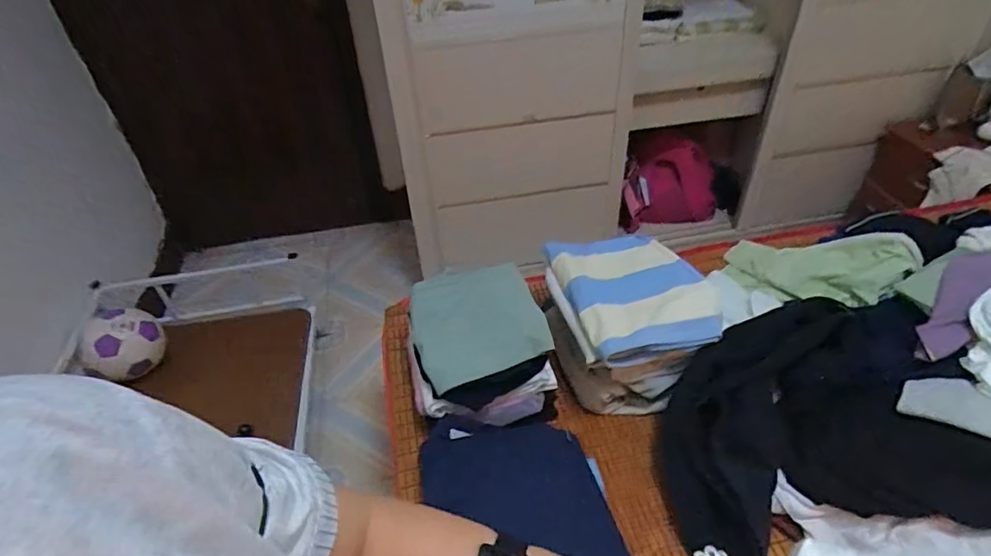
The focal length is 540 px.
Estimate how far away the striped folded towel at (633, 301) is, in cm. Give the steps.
Edges: (554, 300), (719, 300)
Physical size: about 31.3 cm
Size in the image = 719 - 554 = 165 px
Depth = focal length * physical size / size in the image = 540 * 31.3 / 165 = 102.4 cm
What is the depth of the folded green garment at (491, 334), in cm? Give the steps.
Edges: (418, 363), (534, 299)
Physical size: about 24.2 cm
Size in the image = sqrt((534 - 418)^2 + (363 - 299)^2) = 132 px
Depth = focal length * physical size / size in the image = 540 * 24.2 / 132 = 99.0 cm
